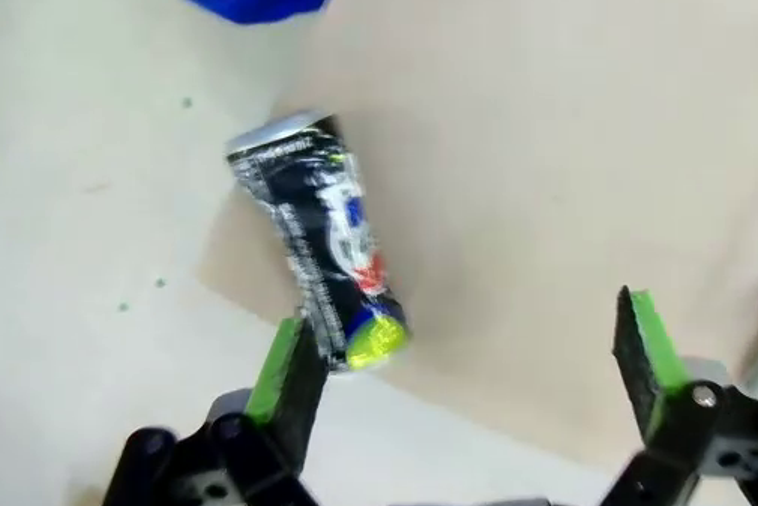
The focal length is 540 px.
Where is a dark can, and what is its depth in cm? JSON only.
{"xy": [318, 242], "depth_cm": 21.8}
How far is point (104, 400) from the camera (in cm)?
117.4
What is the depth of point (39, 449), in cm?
118.9
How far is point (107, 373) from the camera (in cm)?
116.3
